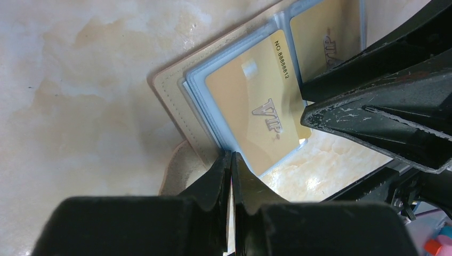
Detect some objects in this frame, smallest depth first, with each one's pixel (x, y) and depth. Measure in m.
1. gold VIP card: [257, 93]; 0.143 m
2. gold VIP card: [327, 34]; 0.157 m
3. beige card holder: [339, 20]; 0.159 m

